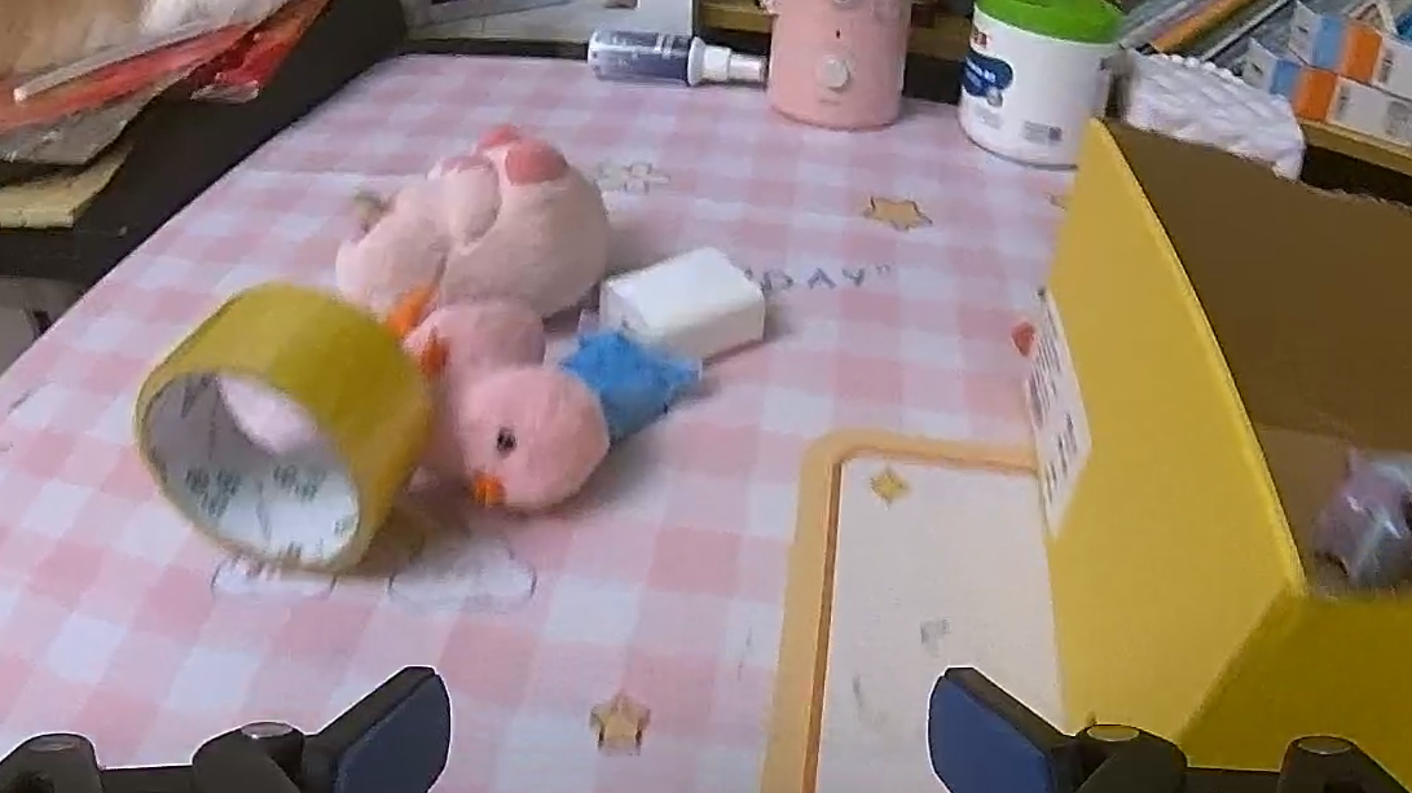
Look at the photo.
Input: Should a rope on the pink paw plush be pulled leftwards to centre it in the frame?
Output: no
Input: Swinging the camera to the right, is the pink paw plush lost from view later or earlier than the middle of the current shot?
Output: earlier
